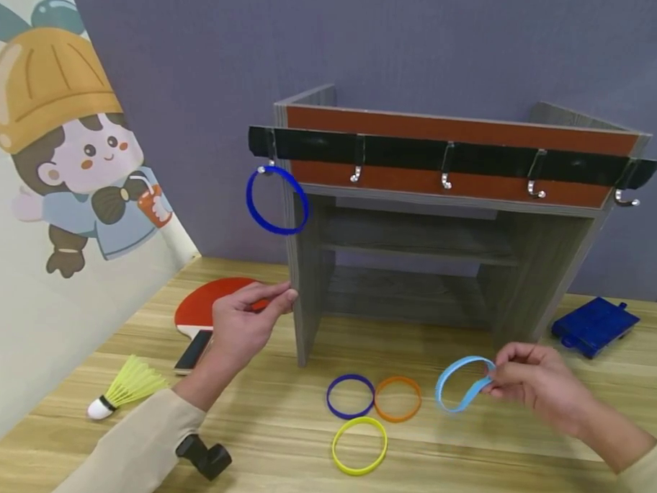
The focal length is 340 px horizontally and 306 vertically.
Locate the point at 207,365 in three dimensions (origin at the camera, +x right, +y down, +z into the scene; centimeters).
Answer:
(-12.6, 14.0, 37.7)

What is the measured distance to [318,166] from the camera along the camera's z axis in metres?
0.321

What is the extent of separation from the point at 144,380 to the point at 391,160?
424mm

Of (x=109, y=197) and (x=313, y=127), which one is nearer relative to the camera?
(x=313, y=127)

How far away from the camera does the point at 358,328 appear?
0.573 metres

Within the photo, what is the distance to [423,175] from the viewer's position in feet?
1.000

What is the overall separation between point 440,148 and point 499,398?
1.011 ft

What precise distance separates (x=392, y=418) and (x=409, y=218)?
0.352 meters

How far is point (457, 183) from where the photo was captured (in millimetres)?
307

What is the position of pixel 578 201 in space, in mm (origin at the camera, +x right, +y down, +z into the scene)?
(237, -47, 290)

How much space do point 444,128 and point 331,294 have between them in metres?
0.437

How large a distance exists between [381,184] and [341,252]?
42.2 centimetres

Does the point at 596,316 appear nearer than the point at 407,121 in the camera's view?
No

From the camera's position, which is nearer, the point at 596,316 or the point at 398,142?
the point at 398,142

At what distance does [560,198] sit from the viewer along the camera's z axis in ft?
0.952

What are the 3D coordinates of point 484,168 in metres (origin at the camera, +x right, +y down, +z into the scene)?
(0.147, -0.082, 0.301)

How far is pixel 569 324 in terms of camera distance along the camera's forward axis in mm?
526

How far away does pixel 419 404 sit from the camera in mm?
446

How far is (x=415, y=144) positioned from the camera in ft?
0.955

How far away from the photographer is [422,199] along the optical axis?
0.331 meters

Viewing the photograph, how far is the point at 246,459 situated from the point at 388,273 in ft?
1.352
